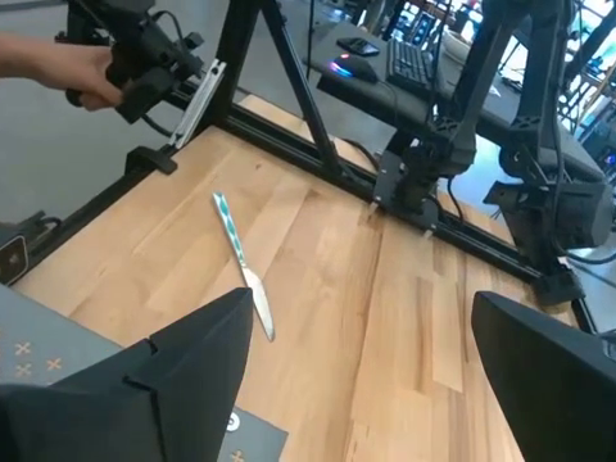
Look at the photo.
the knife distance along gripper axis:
345 millimetres
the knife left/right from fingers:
106 millimetres left
